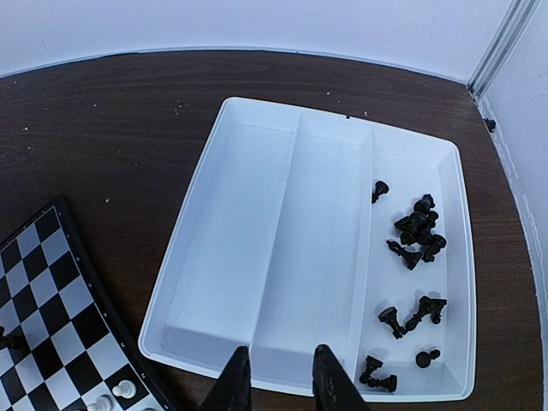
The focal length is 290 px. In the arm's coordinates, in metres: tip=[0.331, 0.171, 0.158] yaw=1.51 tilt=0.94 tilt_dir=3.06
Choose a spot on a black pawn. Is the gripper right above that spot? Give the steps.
Black pawn: pixel (425, 357)
Where the gripper would land: (278, 357)
Error right in the image ≈ 0.129 m
Error up in the image ≈ -0.013 m
Image right, in the arm's axes = (cos(yaw), sin(yaw)) = (cos(1.51), sin(1.51)) = (0.061, 0.998)
Image up, in the arm's axes = (-sin(yaw), cos(yaw)) = (-0.998, 0.061)
Move = error right · image right + error up · image up = 0.129 · (0.061, 0.998) + (-0.013) · (-0.998, 0.061) = (0.021, 0.128) m
Goal = tip + move = (0.331, 0.171) + (0.021, 0.128) = (0.352, 0.299) m
Length of the move = √(0.021² + 0.128²) = 0.130 m
Lined up (within 0.02 m)? 0.130 ≥ 0.02, so no
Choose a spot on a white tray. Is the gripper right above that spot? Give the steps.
White tray: pixel (280, 267)
Where the gripper would land: (278, 357)
Error right in the image ≈ 0.003 m
Error up in the image ≈ 0.079 m
Image right, in the arm's axes = (cos(yaw), sin(yaw)) = (cos(1.51), sin(1.51)) = (0.061, 0.998)
Image up, in the arm's axes = (-sin(yaw), cos(yaw)) = (-0.998, 0.061)
Move = error right · image right + error up · image up = 0.003 · (0.061, 0.998) + 0.079 · (-0.998, 0.061) = (-0.079, 0.008) m
Goal = tip + move = (0.331, 0.171) + (-0.079, 0.008) = (0.252, 0.179) m
Length of the move = √((-0.079)² + 0.008²) = 0.079 m
Lined up (within 0.02 m)? 0.079 ≥ 0.02, so no
